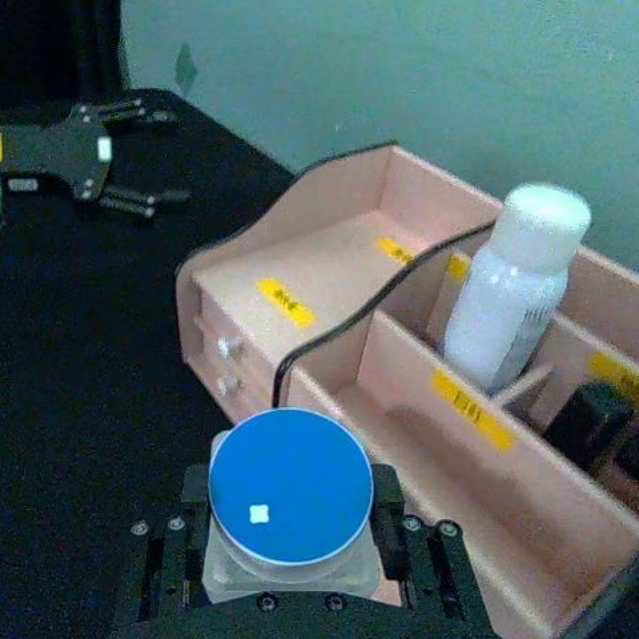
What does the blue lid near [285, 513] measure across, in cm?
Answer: 4.5 cm
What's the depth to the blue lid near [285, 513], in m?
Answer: 0.140 m
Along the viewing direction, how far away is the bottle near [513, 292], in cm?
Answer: 23.7 cm
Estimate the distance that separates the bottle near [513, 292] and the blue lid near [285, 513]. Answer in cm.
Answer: 15.8 cm
